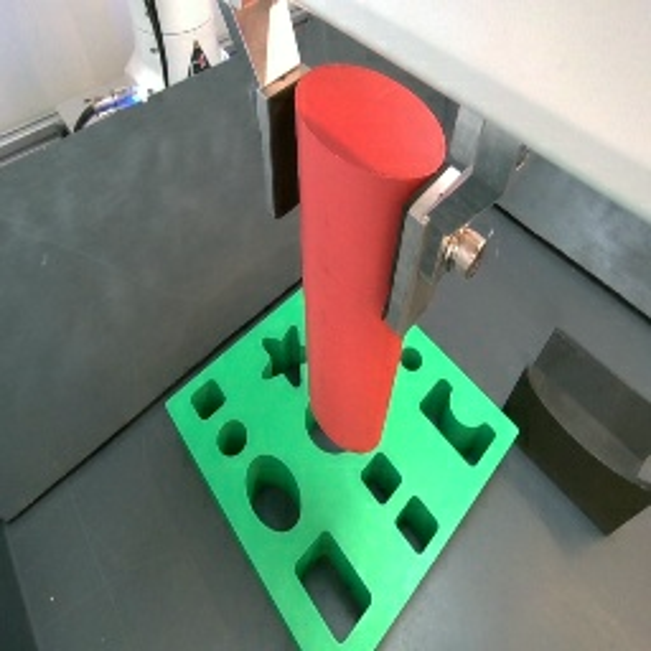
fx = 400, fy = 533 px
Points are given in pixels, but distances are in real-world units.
### Distance from the point at (461, 512) to the point at (560, 451)?
0.119m.

### Camera distance of the tall red peg at (352, 255)? If it isn't there, say 'n/a'.
0.139m.

### From the camera's point of view, which is nearer: the point at (273, 306) or the point at (141, 520)?
The point at (141, 520).

